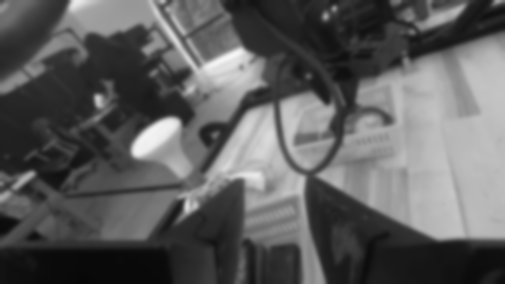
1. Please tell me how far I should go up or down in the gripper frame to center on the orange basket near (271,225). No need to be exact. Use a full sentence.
In the gripper's frame, the orange basket near (271,225)'s up/down displacement from the approach line is 16 centimeters down.
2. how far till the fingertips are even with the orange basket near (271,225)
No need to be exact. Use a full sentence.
For the fingertips to be even with the orange basket near (271,225), the arm must advance 18 centimeters.
